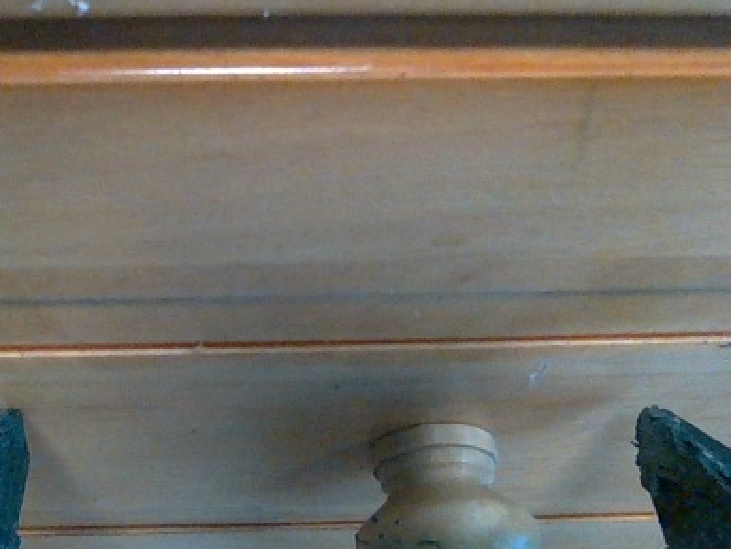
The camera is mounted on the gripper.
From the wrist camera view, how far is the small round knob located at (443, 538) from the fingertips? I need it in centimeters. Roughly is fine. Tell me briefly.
2 centimetres, roughly.
